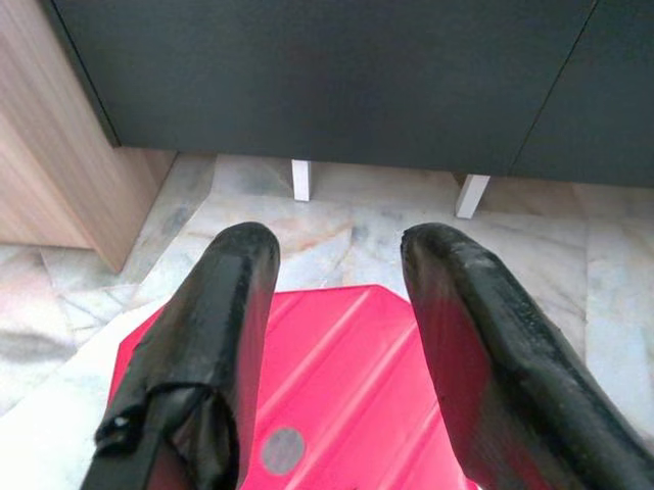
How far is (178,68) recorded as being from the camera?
2.215ft

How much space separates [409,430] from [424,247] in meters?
0.248

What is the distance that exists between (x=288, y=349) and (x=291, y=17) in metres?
0.485

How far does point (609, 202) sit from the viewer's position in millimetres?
1048

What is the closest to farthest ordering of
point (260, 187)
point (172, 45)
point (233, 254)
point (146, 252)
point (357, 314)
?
point (233, 254) → point (357, 314) → point (172, 45) → point (146, 252) → point (260, 187)

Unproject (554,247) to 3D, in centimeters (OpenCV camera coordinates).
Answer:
(54.1, 1.7, 95.8)

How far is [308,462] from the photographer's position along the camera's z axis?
276mm

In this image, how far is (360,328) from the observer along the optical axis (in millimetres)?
342

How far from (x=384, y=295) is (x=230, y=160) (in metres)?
0.868

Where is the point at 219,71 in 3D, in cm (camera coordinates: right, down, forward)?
(-17.2, -27.7, 67.3)

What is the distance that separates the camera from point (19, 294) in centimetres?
86.6

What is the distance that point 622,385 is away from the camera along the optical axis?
2.528 feet

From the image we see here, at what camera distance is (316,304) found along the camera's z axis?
0.358 m

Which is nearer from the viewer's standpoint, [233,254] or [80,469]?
[233,254]

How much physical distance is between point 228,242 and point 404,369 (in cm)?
27.1

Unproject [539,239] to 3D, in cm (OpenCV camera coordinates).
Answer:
(51.2, -0.3, 97.2)

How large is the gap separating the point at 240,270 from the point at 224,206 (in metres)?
0.989

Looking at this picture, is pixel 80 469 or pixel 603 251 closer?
pixel 80 469

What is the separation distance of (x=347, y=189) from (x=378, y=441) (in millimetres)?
823

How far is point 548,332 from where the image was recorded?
0.198ft

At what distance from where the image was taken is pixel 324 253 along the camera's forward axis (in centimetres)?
93.5

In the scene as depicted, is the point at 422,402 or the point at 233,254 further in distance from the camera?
the point at 422,402

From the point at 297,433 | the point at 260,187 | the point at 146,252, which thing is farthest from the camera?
the point at 260,187
